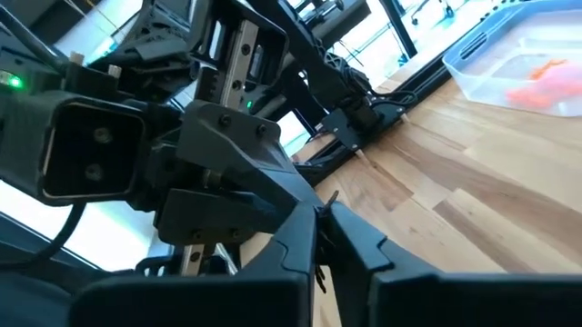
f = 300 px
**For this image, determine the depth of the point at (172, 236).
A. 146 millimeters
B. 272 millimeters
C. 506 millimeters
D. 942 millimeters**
A

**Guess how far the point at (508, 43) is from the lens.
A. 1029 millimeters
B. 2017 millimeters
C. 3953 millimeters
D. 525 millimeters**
D

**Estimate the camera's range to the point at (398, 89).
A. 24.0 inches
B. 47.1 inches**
A

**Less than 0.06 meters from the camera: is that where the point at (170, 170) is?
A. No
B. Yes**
A

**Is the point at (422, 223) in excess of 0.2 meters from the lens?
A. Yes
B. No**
A

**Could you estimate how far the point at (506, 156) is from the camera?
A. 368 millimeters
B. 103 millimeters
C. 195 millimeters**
A

